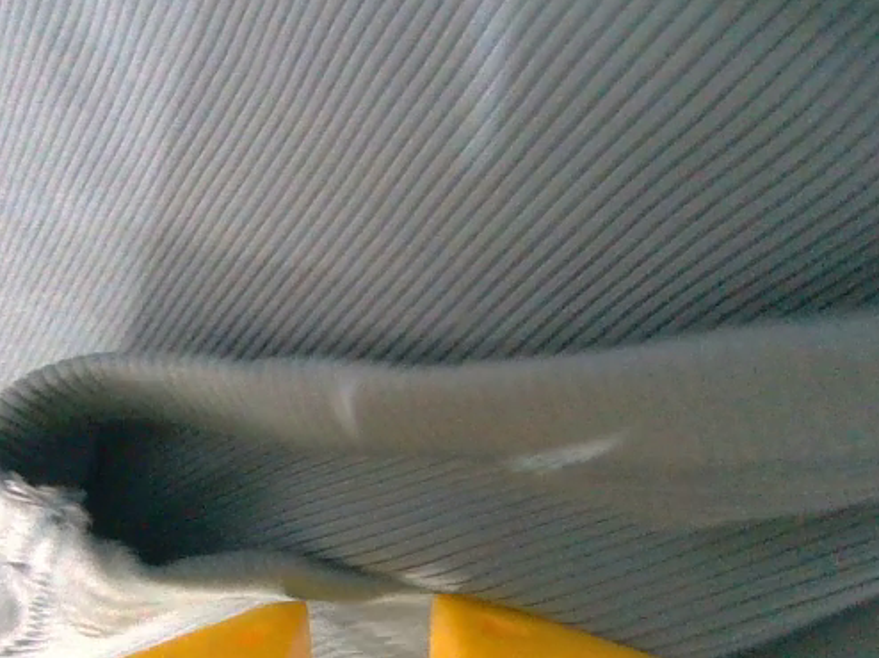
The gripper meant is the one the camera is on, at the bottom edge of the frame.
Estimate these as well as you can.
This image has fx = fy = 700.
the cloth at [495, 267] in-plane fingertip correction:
0.5 inches to the right, 1.9 inches up.
